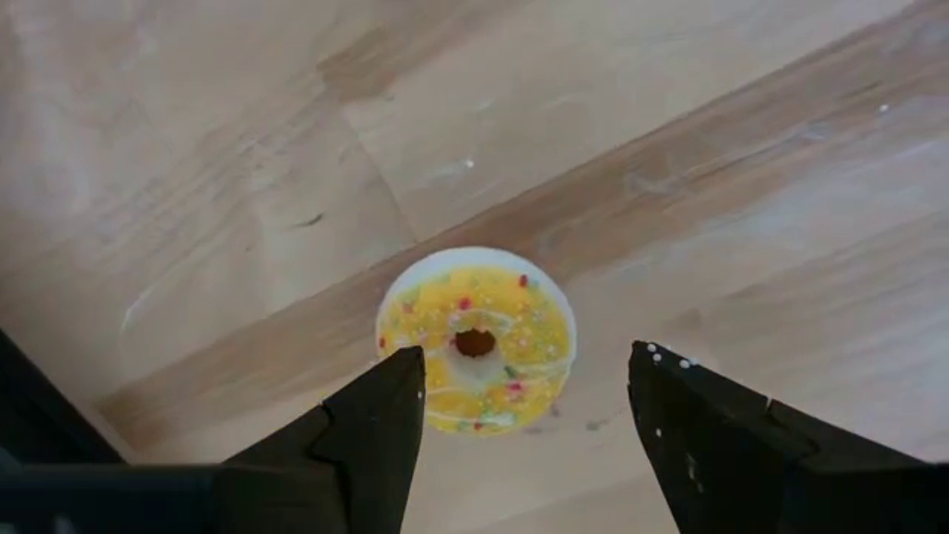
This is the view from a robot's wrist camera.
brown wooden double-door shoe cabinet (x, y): no brown wooden double-door shoe cabinet visible
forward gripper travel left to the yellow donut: 1.0cm
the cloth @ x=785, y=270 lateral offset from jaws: not found
